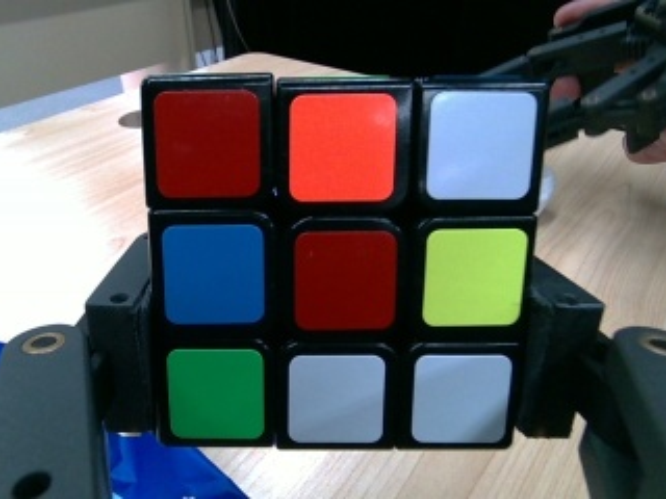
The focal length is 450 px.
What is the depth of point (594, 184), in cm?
32.7
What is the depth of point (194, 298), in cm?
7.2
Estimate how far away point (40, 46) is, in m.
1.47
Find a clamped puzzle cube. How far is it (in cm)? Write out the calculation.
Pixel: (344, 188)
Endpoints: (151, 258), (530, 265)
Span in the image = √((530 - 151)² + (265 - 258)²) = 379 px
True span ≈ 5.9 cm
Depth = focal length × true span / span in the image = 450 × 5.9 / 379 = 7.0 cm
